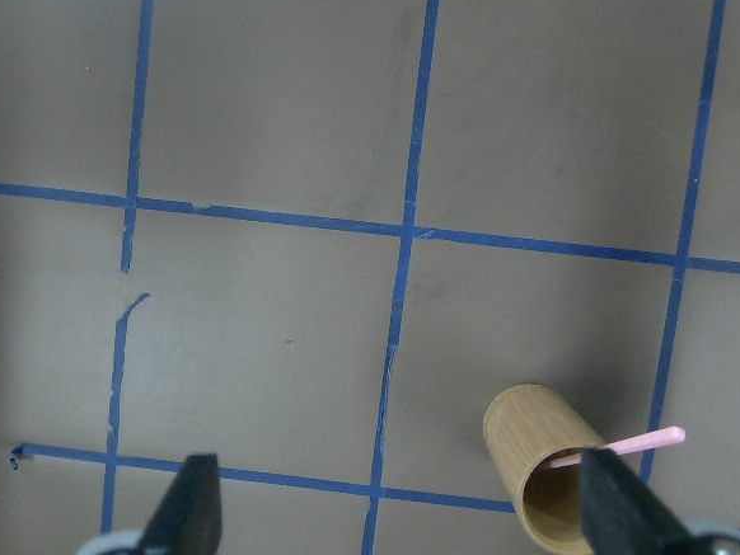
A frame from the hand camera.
### remaining gripper advance to the cup, in cm?
26.9

### Is the cup to your left, gripper-wise? Yes or no?
no

